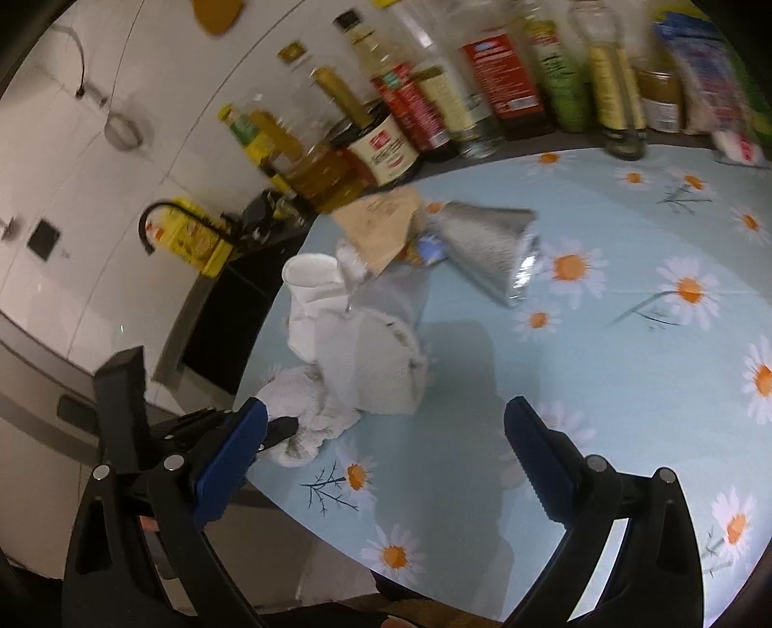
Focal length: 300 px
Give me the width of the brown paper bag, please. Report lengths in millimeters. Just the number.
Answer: 80
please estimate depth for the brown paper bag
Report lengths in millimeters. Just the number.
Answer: 274
